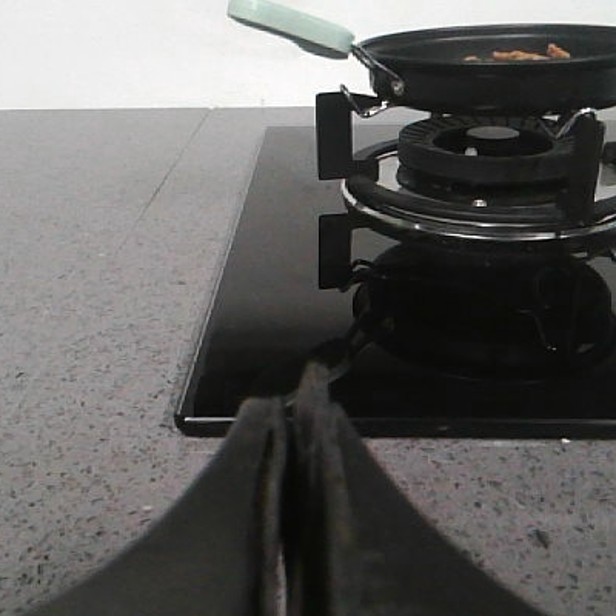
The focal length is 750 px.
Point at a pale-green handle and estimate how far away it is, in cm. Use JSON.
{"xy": [288, 20], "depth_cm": 35.6}
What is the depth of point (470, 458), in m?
0.236
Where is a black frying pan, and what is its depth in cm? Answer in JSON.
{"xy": [508, 65], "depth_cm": 34.1}
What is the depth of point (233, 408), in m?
0.258
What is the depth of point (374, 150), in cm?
45.9
